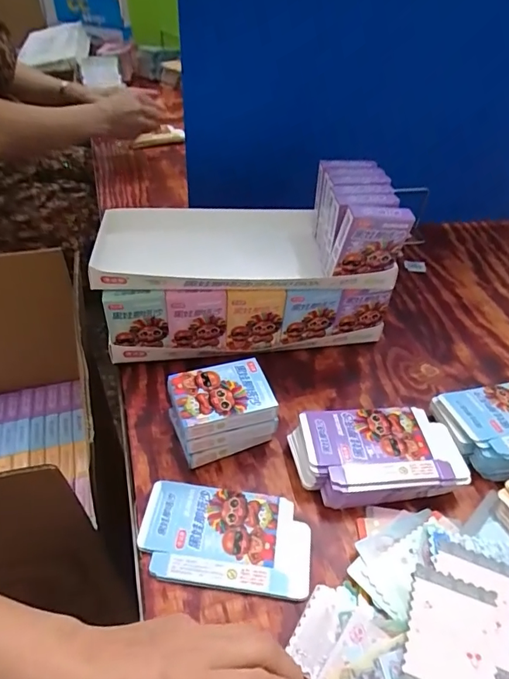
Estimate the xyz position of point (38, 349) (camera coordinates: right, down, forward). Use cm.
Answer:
(-35.3, 1.6, 75.2)

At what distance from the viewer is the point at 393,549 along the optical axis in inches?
15.69

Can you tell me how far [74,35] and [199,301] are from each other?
4.344 feet

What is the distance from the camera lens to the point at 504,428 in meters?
0.464

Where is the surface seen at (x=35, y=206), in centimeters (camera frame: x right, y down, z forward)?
(-41.0, -24.9, 86.3)

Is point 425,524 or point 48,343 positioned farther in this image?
point 48,343

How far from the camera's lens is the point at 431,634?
34.2cm

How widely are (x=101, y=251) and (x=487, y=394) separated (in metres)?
0.488

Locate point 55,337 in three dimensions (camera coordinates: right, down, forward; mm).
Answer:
(-322, -3, 747)

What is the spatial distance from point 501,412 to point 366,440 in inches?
5.99

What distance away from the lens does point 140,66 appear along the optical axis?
124.7cm

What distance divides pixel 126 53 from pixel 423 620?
145.6 centimetres

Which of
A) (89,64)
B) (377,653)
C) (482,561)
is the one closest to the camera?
(377,653)

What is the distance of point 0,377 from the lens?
77.6cm

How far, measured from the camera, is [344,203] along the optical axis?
484mm

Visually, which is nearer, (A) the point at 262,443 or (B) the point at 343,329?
(A) the point at 262,443

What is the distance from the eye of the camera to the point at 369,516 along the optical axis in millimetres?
431

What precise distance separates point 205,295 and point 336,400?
0.192 meters

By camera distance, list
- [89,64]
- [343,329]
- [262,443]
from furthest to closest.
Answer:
[89,64]
[343,329]
[262,443]

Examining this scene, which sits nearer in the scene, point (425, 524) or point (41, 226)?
point (425, 524)

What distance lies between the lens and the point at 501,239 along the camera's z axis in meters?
0.796

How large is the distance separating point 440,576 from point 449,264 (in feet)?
1.659

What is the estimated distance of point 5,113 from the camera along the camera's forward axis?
63.8 cm
